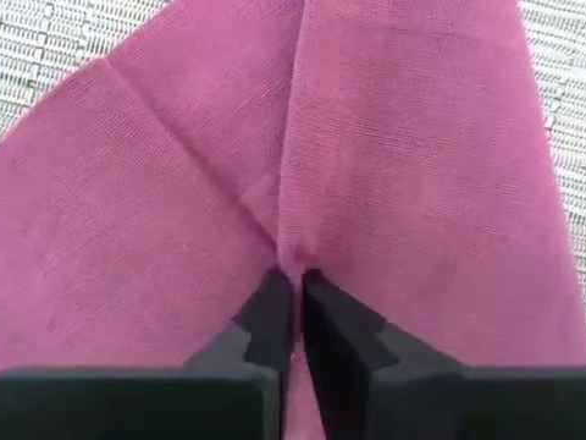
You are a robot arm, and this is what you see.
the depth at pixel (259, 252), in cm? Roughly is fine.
The camera is 11 cm from pixel (259, 252).
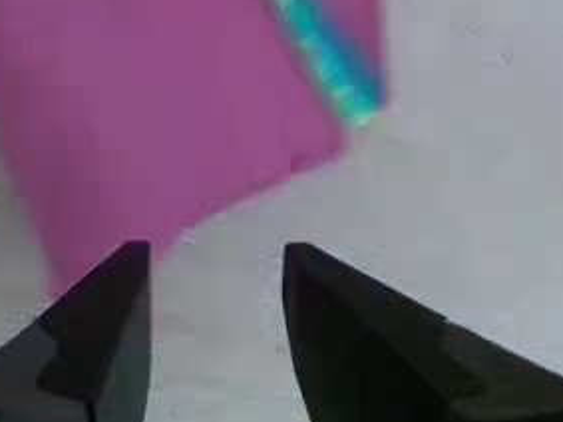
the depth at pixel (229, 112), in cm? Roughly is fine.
The camera is 17 cm from pixel (229, 112).
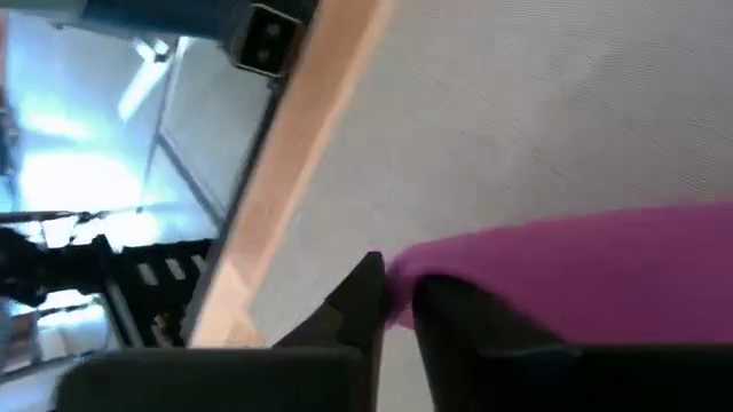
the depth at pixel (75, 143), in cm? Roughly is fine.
The camera is 274 cm from pixel (75, 143).
